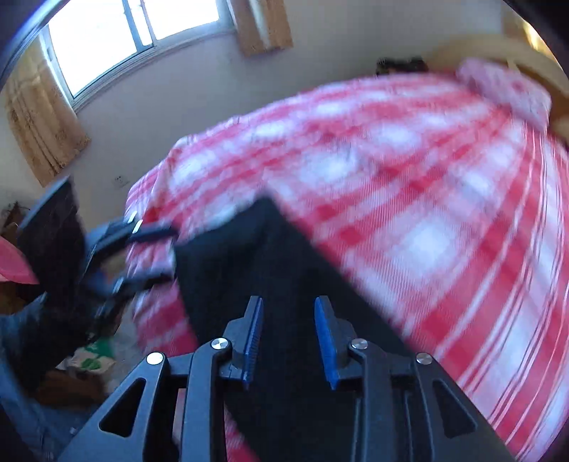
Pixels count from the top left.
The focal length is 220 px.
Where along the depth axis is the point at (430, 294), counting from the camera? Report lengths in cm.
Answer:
Around 16 cm.
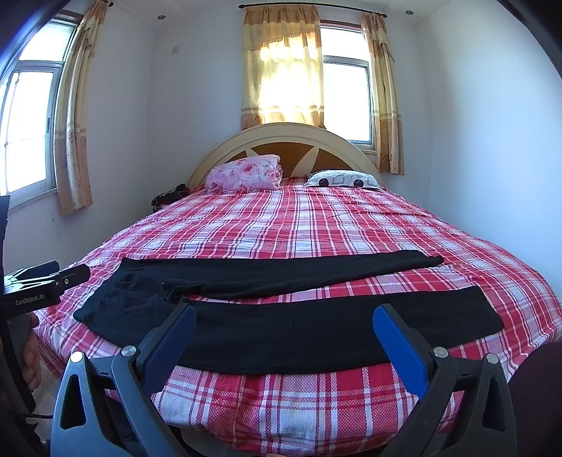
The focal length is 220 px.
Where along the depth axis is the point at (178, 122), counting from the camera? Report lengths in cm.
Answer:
Around 172 cm.
